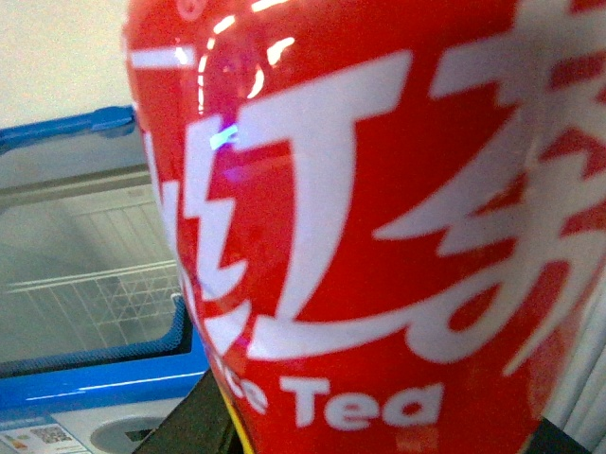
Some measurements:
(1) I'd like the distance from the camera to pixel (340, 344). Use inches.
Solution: 3 in
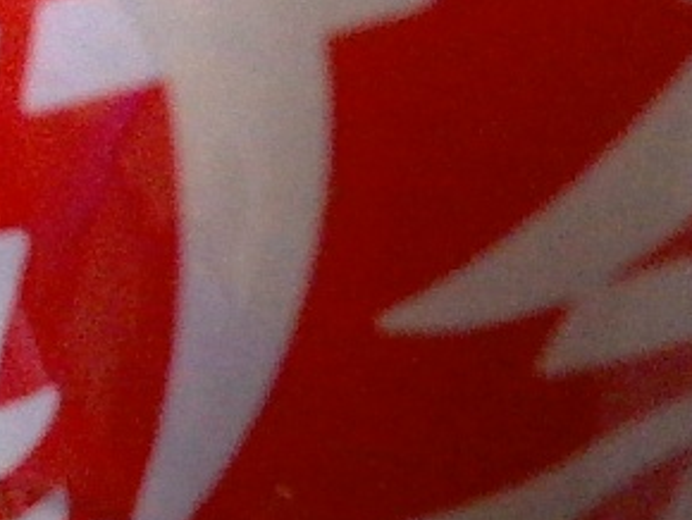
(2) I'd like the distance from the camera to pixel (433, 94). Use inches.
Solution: 2 in
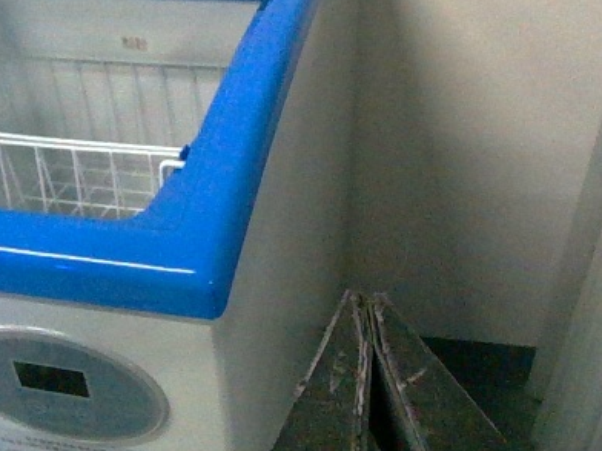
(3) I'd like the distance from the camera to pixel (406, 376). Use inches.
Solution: 3 in
